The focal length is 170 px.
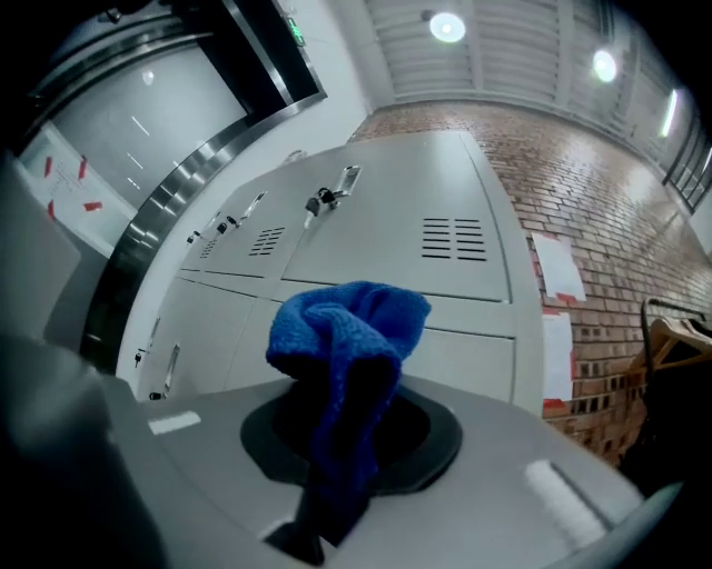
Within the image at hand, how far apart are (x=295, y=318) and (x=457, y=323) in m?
0.12

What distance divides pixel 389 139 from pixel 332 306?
46.6 centimetres

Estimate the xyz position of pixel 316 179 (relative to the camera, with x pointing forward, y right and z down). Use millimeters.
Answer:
(335, -92, -234)

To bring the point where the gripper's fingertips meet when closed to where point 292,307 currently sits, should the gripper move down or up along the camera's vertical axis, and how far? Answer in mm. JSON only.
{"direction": "up", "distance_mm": 41}

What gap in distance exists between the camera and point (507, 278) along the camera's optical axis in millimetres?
125

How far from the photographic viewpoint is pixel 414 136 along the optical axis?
1.049 feet

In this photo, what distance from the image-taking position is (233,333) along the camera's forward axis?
0.20 m

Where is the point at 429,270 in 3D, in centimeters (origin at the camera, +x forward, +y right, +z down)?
(15.5, 7.0, -1.3)

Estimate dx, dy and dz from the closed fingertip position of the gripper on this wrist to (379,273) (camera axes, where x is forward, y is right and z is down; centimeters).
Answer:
(6.4, 3.0, -6.3)

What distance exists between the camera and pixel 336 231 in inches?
8.84

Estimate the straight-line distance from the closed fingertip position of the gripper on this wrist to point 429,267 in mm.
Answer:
116

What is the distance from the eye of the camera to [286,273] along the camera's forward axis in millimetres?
217

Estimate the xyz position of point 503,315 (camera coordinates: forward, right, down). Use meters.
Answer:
(0.114, 0.122, 0.026)

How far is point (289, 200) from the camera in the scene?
0.33 m

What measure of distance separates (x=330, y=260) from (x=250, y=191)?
0.53 metres

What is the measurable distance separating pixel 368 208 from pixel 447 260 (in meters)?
0.13

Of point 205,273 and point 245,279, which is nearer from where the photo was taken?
point 245,279

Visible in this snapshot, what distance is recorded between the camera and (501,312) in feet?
0.38

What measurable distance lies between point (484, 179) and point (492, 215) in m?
0.08

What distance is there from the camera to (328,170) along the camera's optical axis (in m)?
0.34

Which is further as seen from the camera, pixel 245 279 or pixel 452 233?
pixel 245 279

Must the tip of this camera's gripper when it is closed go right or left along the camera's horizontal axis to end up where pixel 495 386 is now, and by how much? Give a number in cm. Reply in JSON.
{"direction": "right", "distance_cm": 11.0}

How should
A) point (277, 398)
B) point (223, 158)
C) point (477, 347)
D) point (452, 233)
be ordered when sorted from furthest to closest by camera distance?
1. point (223, 158)
2. point (452, 233)
3. point (477, 347)
4. point (277, 398)

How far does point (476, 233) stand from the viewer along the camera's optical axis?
0.16 meters

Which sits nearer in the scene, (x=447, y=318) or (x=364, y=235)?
(x=447, y=318)

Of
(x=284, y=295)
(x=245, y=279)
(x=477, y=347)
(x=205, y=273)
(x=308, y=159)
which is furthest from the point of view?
(x=308, y=159)
